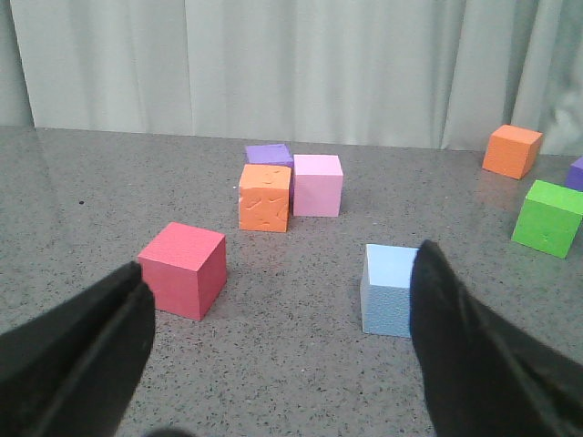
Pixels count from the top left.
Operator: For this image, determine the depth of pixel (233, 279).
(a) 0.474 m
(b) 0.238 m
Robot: (a) 0.474 m
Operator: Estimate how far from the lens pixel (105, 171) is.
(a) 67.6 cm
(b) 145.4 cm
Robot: (a) 67.6 cm
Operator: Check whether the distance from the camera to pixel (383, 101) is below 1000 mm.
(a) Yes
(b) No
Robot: (a) Yes
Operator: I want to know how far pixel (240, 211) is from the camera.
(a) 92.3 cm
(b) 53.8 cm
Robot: (b) 53.8 cm
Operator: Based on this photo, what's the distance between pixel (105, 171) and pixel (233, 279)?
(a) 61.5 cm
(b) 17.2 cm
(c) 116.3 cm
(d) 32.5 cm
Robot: (d) 32.5 cm
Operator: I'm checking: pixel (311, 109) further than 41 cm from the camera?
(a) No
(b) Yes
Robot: (b) Yes
